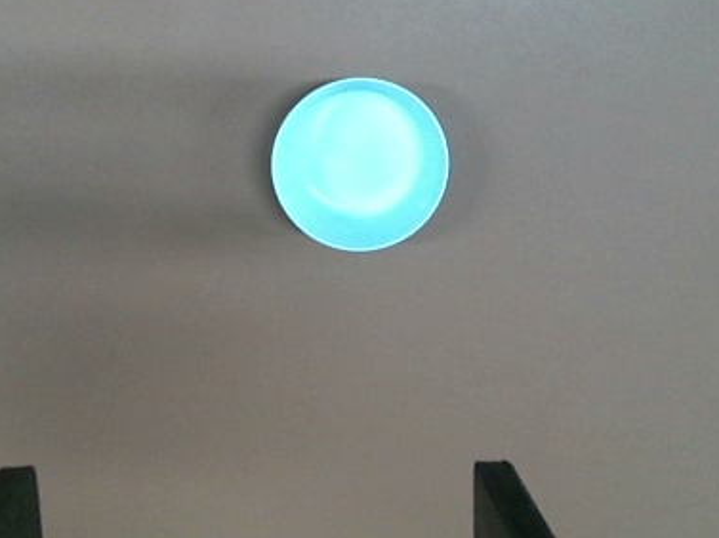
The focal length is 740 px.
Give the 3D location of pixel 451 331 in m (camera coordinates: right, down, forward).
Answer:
(0.070, 0.047, 0.585)

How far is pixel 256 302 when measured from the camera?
574 mm

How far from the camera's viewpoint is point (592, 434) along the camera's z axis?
2.025 feet

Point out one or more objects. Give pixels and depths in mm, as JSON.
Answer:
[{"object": "table", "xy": [258, 527], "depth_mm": 644}]

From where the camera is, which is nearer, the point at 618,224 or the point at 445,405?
the point at 618,224

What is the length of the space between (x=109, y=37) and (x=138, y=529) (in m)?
0.414

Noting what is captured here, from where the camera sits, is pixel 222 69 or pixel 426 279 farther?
pixel 426 279

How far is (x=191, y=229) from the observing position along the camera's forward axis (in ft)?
1.816

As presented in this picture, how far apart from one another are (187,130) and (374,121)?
136 mm

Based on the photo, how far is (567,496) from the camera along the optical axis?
0.637 m

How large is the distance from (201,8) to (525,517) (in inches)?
17.88

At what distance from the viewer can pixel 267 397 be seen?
60.3 centimetres

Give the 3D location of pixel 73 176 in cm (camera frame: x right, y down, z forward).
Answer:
(-21.5, -6.9, 53.7)

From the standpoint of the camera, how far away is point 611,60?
1.697 ft

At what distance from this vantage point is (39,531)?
0.156 m

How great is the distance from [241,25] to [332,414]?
1.026 ft

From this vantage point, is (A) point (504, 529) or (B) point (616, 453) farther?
(B) point (616, 453)

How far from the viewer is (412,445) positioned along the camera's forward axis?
0.619 m
